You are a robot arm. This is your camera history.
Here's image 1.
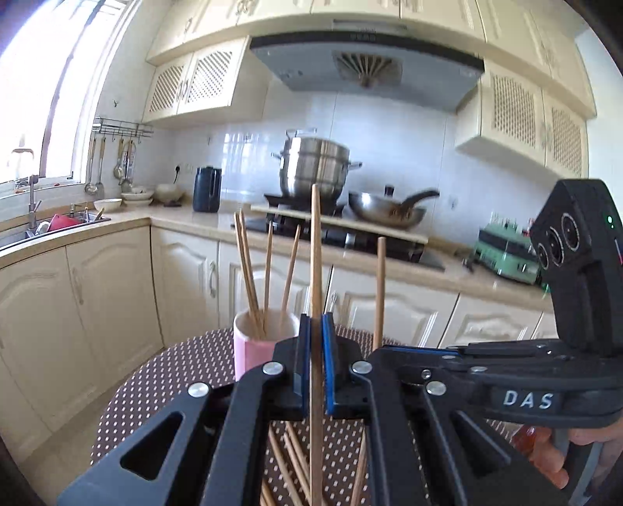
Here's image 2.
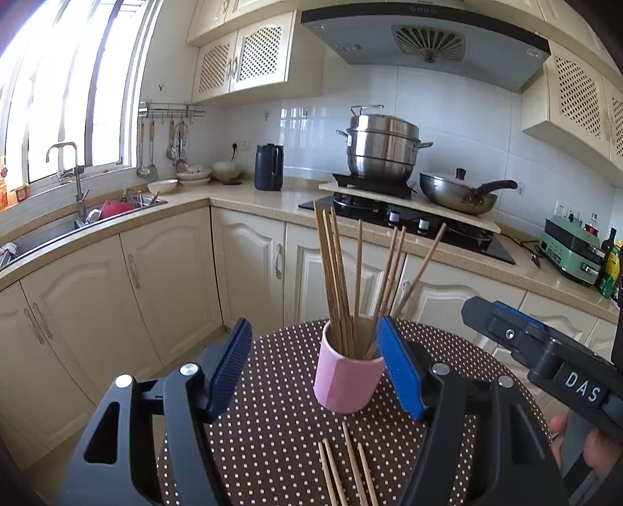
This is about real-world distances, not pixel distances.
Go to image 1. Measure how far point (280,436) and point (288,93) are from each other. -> 146.6 cm
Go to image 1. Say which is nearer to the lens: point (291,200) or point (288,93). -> point (291,200)
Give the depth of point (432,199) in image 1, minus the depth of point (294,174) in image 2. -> -28.7 cm
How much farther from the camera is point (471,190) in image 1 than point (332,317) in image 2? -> 74.4 cm
